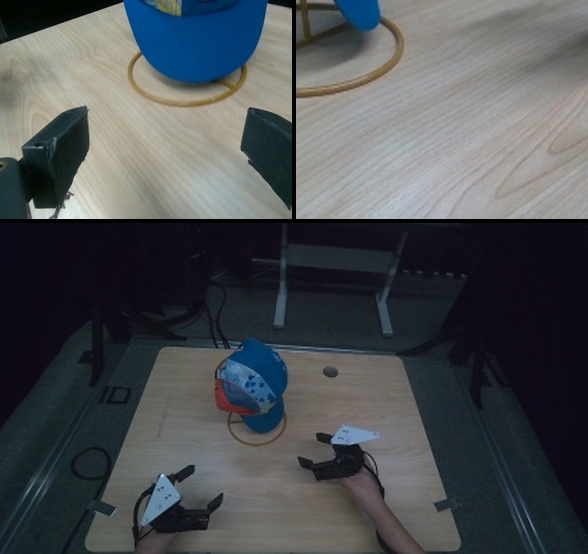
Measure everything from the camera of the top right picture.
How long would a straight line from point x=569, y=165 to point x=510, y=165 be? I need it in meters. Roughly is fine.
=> around 0.03 m
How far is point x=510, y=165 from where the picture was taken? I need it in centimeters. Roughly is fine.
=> around 21 cm
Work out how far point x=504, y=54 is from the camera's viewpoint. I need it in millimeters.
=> around 318 mm
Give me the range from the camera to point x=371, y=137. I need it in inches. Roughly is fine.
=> around 9 in
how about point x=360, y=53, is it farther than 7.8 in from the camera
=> yep
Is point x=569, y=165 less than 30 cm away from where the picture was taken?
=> yep
